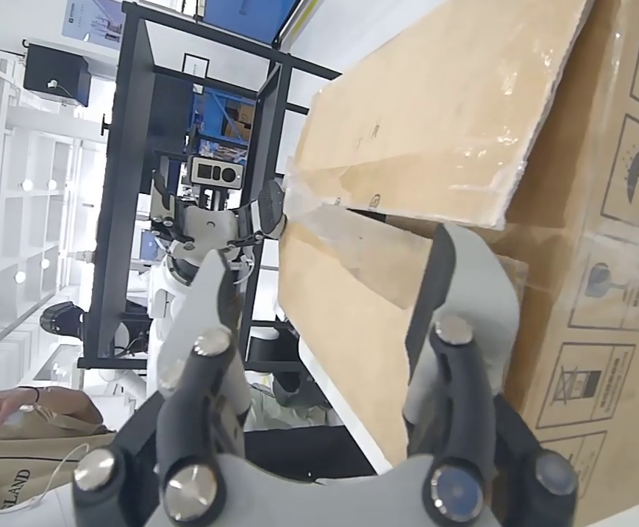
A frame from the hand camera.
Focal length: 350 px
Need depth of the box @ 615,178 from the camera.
0.10 m
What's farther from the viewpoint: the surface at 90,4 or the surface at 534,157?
the surface at 90,4
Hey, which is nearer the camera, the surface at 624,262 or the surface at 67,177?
the surface at 624,262
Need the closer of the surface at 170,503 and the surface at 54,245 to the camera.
the surface at 170,503
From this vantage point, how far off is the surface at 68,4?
2.68 m
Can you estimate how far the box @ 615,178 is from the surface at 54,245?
6.34 m
